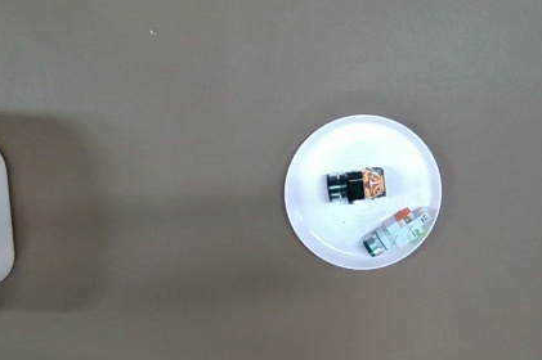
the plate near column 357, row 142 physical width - 18 cm.
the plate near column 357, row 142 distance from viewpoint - 59 cm.
